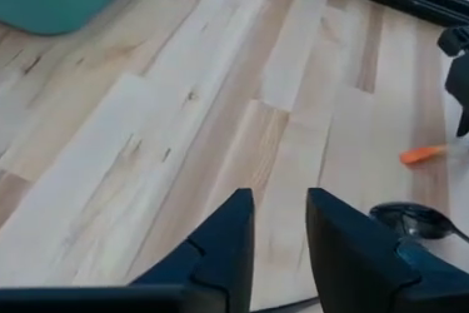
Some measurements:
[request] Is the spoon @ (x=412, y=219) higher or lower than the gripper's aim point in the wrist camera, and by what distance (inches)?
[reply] 5.4 inches down
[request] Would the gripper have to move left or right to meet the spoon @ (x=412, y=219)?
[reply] right
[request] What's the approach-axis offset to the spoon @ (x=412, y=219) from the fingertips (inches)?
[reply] about 8.6 inches
